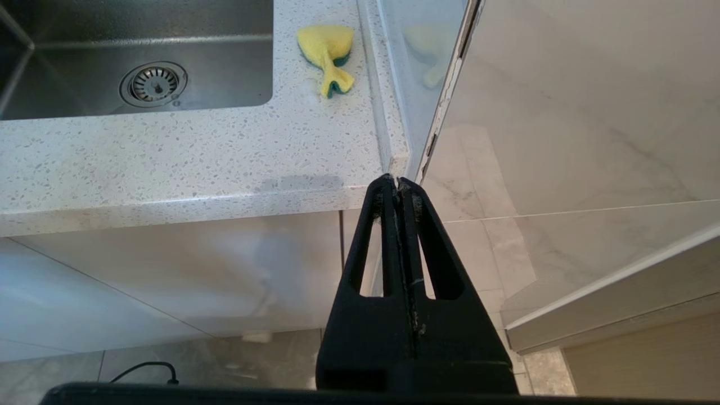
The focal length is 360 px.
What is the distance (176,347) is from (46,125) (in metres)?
0.859

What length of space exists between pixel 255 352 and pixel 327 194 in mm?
862

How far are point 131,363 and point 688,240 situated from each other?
125.3cm

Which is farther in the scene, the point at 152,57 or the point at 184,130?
the point at 152,57

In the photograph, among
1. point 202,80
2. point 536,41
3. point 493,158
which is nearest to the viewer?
point 536,41

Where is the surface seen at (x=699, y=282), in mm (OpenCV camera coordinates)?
(521, 122, 553)

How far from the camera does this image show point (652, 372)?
0.740m

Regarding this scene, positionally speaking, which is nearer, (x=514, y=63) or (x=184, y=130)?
(x=514, y=63)

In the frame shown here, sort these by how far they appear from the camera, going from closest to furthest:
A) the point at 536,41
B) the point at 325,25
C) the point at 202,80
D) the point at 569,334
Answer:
the point at 536,41 < the point at 325,25 < the point at 202,80 < the point at 569,334

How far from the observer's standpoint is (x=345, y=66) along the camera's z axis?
35.8 cm

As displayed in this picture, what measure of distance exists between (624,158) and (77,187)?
1.427 feet

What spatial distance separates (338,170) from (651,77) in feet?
0.704

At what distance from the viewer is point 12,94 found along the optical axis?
59.1cm

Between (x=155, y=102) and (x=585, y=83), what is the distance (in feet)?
2.076

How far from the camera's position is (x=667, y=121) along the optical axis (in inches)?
9.29

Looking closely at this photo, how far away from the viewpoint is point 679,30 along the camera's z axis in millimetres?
171

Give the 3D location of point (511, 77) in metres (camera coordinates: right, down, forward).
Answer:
(0.078, -0.066, 0.188)

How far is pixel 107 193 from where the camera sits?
0.288m

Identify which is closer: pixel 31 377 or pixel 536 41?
pixel 536 41

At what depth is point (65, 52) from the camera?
64.9 cm

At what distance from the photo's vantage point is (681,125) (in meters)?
0.241

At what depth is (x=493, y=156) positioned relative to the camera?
0.253 meters

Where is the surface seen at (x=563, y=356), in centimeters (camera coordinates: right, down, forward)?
(59.0, 44.9, 105.0)
